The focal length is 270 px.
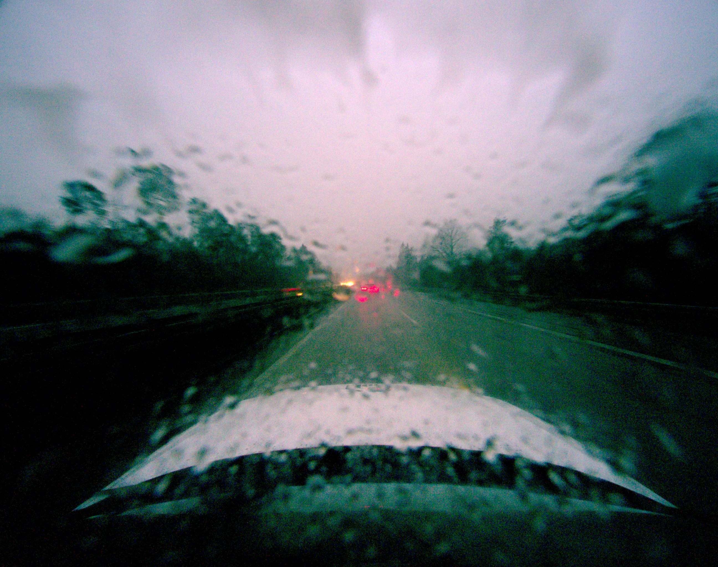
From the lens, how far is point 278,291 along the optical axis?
11433 mm

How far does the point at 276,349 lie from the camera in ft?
20.8

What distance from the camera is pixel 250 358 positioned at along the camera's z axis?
5.76m

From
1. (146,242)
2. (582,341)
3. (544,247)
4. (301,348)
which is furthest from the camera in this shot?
(146,242)

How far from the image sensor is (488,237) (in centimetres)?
1890

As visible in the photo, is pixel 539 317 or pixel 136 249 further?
pixel 136 249

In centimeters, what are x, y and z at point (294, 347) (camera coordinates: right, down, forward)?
(-167, 155, 642)

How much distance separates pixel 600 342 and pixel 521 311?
41.1ft

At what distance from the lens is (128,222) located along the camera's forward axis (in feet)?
113

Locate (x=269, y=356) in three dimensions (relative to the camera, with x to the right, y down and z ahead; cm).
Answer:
(-208, 162, 591)

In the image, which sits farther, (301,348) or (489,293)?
(489,293)

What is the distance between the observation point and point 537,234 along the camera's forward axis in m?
17.7

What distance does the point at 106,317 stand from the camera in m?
4.05

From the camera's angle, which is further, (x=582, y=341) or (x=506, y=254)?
(x=506, y=254)

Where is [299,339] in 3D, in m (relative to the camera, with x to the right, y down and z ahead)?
(-1.77, 1.55, 7.41)

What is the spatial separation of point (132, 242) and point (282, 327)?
4007cm

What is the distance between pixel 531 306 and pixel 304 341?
16659 mm

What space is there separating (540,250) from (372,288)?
44.5ft

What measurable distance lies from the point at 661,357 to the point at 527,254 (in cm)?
1420

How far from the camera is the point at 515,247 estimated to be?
18.3 m

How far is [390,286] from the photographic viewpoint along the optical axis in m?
52.3

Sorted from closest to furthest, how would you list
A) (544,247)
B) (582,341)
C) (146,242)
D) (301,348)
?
(301,348) < (582,341) < (544,247) < (146,242)

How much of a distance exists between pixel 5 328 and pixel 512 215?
21189 mm
